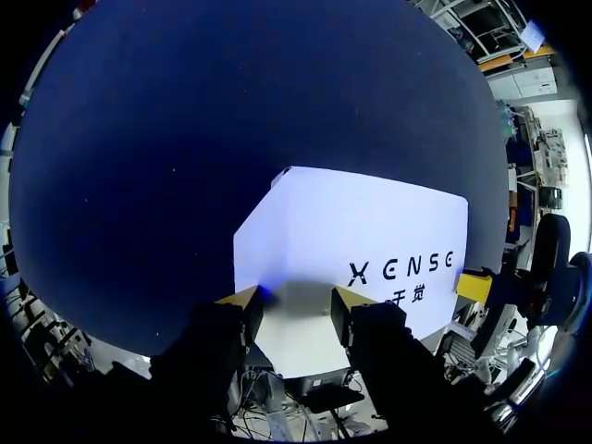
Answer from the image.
Estimate the distance between the camera and the box at pixel (370, 232). Use cm. Just the number.
=> 11.9
Looking at this photo, would you say pixel (191, 73) is nearer to the camera than pixel (246, 325)?
=> no
Which is nearer to us in this shot, pixel (255, 323) or pixel (194, 241)?
=> pixel (255, 323)
